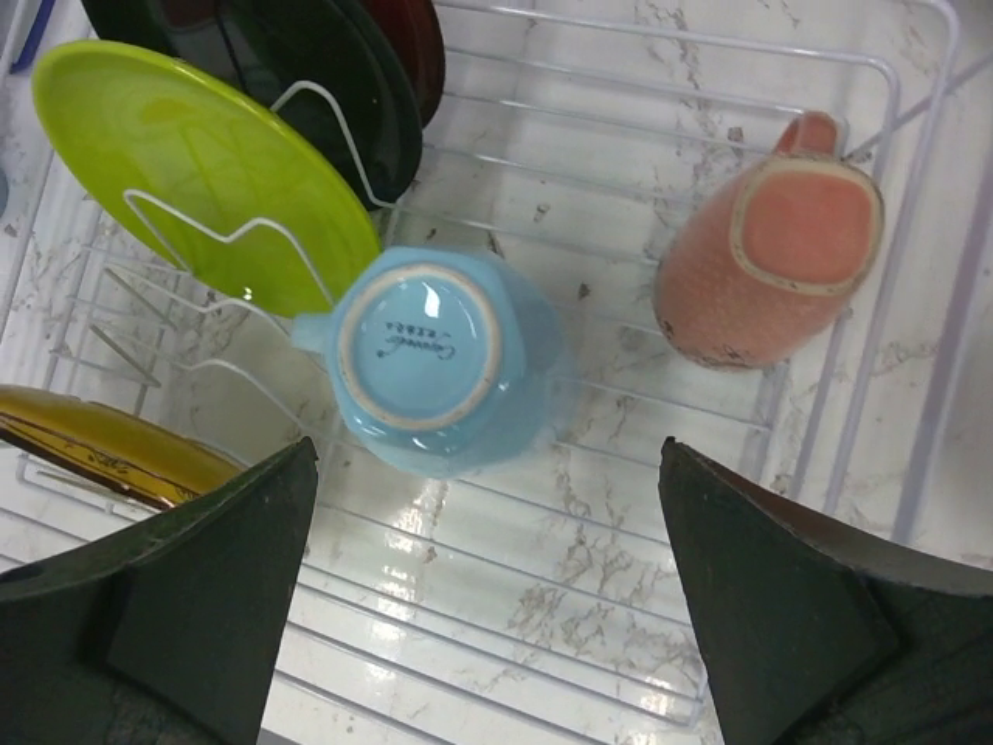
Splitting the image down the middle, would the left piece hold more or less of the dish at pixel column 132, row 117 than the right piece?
more

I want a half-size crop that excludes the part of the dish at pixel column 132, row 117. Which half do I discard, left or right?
left

